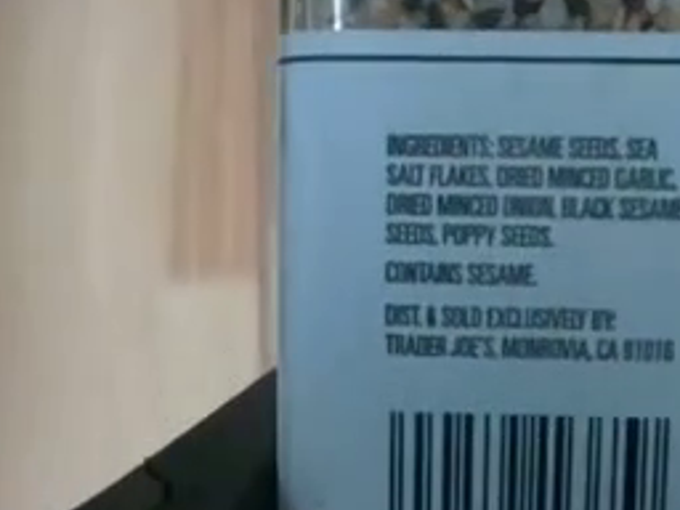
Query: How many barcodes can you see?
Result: One
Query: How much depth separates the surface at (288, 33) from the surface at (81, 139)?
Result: ~14.8cm
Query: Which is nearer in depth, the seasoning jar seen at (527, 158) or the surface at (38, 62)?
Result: The seasoning jar seen at (527, 158)
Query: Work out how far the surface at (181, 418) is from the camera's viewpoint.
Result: ~20.7cm
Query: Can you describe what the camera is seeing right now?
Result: A clear container with a pale bluish label fills the right side, with mixed seeds showing above the label and printed text and a barcode on it. Behind it on the left is a light wood-grain surface, and a dark shape sits in the lower left.
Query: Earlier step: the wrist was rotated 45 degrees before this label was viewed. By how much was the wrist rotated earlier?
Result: The wrist was rotated 45 degrees.
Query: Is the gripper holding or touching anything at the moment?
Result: It's not clear from this view
